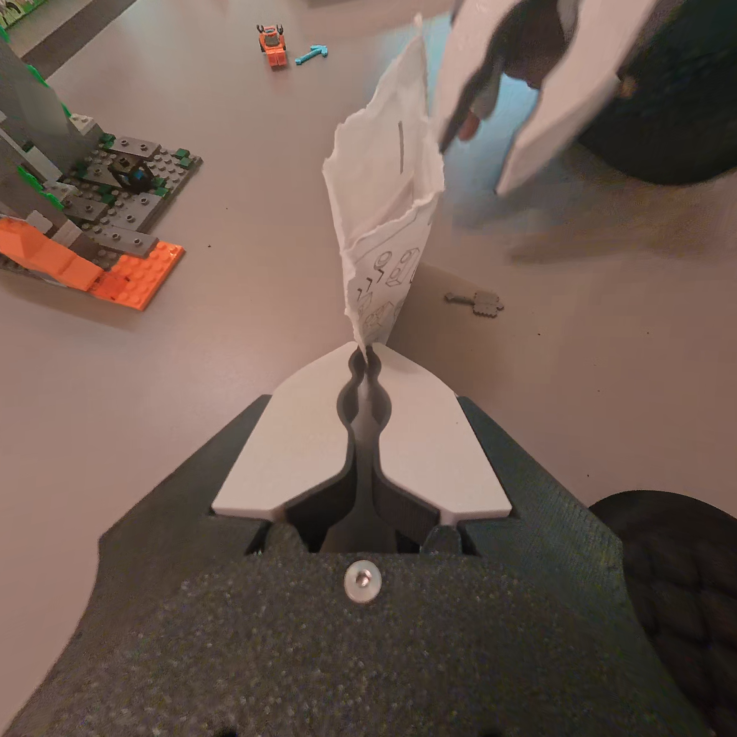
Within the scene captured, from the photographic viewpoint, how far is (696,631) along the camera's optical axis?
0.10 meters

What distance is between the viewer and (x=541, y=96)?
138mm

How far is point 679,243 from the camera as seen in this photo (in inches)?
7.57

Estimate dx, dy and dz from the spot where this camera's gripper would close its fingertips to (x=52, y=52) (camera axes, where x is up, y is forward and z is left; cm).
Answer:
(29.2, 15.1, 30.0)

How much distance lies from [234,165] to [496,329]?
0.726 feet

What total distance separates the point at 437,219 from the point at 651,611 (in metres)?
0.21

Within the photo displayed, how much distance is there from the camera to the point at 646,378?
160 mm

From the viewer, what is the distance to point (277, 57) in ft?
0.88

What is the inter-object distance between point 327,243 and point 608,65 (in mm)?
151

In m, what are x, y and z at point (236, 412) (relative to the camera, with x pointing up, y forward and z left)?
(-0.022, 0.157, 0.067)

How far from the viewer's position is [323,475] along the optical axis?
70 millimetres

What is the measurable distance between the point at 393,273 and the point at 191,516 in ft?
0.29

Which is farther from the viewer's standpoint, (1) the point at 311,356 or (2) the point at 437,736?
(1) the point at 311,356

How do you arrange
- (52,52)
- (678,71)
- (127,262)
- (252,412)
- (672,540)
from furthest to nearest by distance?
(52,52) → (678,71) → (127,262) → (672,540) → (252,412)

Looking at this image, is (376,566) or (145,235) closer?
(376,566)

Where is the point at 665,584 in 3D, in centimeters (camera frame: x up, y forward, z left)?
(-7.7, 11.0, -10.6)

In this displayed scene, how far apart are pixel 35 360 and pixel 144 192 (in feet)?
0.42

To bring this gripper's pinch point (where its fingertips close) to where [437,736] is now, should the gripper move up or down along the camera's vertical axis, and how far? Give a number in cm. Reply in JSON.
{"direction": "down", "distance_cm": 5.2}

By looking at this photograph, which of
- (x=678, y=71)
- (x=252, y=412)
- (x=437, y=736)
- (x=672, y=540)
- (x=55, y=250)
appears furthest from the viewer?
(x=678, y=71)

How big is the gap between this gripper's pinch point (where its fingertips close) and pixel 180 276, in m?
0.13

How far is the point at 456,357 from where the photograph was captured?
167mm

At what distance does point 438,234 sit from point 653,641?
0.685 feet

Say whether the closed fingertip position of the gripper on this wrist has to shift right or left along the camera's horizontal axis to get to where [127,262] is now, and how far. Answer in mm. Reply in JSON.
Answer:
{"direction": "left", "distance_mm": 147}

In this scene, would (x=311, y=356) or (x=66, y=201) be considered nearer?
(x=311, y=356)

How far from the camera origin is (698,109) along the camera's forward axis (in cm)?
21.1

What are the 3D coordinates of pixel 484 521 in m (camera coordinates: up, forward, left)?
(-0.031, 0.062, -0.023)

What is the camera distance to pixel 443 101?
15.5 centimetres
